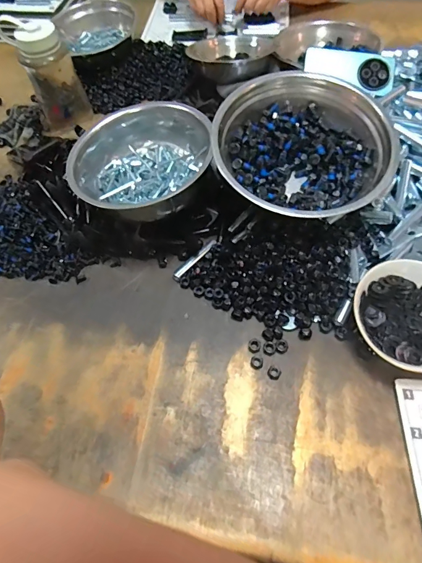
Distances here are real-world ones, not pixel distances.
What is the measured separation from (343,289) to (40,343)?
0.425m

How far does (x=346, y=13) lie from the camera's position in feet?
3.212

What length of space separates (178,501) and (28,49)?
702 millimetres

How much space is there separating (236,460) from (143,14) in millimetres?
1103

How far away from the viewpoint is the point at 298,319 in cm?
51.6

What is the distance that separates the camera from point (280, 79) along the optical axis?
1.643 feet

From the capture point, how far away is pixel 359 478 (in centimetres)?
43.6

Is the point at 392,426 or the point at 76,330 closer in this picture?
the point at 392,426

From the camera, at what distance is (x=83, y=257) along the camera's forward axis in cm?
58.8

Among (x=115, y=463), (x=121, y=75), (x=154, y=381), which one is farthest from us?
(x=121, y=75)

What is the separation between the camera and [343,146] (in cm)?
56.2

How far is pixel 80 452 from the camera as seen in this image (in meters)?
0.457

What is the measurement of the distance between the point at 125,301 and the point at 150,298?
0.037 m

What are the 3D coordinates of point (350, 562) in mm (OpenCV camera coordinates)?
(141, 282, 398)

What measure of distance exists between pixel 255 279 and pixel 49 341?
0.994 ft

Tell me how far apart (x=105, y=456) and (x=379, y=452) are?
0.319m

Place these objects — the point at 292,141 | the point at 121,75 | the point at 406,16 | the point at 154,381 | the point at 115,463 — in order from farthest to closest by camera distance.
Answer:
the point at 406,16, the point at 121,75, the point at 292,141, the point at 154,381, the point at 115,463

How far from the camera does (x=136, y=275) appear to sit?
0.575 metres

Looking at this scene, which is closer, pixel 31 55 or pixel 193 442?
pixel 193 442

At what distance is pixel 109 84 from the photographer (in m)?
0.794

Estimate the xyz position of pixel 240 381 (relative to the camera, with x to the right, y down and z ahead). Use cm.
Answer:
(3.8, 12.8, 49.2)

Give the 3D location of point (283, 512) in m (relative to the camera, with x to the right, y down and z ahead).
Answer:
(0.078, 0.247, 0.420)

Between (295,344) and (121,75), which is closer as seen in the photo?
(295,344)
